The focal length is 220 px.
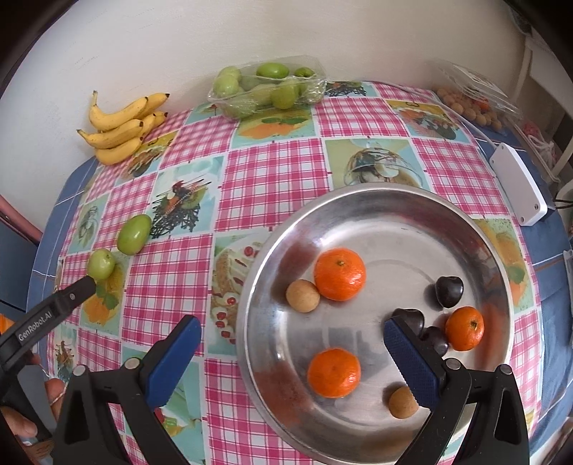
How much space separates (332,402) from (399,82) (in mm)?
522

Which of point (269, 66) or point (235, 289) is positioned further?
point (269, 66)

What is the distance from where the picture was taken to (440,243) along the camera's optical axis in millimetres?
174

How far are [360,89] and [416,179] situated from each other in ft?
0.76

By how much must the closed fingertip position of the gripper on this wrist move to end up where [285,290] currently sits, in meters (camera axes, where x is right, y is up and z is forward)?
(-0.006, 0.005, 0.050)

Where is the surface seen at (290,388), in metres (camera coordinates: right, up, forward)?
(0.000, -0.106, 0.148)

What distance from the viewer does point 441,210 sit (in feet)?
0.54

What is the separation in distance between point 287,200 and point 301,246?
65 millimetres

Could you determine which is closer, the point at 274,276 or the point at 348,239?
the point at 274,276

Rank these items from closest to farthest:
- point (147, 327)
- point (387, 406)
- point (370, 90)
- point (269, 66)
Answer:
point (387, 406) < point (147, 327) < point (269, 66) < point (370, 90)

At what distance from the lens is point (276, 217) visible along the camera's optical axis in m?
0.22

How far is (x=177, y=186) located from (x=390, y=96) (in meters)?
0.38

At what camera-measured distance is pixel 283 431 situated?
112 millimetres

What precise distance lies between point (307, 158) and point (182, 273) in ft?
0.63

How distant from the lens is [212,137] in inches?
11.48

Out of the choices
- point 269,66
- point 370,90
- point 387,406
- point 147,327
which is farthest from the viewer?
point 370,90

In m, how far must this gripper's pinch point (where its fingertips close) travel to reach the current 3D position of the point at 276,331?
0.05

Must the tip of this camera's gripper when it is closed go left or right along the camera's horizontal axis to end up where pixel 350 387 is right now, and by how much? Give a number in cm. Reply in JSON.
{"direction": "right", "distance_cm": 3.9}

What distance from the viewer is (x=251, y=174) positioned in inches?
9.63

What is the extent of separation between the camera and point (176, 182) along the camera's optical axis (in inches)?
10.47

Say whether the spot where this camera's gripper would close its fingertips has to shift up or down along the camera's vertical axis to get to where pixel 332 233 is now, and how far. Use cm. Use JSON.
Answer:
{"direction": "up", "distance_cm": 5.3}

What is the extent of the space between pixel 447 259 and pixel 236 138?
0.30 meters

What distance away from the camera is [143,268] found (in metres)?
0.22

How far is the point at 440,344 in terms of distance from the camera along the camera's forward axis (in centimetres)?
12.9

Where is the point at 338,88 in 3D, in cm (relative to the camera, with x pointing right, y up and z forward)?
(8.8, 29.8, 31.2)

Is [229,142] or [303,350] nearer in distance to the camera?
[303,350]

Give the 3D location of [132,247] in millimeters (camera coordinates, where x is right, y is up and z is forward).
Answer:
(-185, 6, 210)
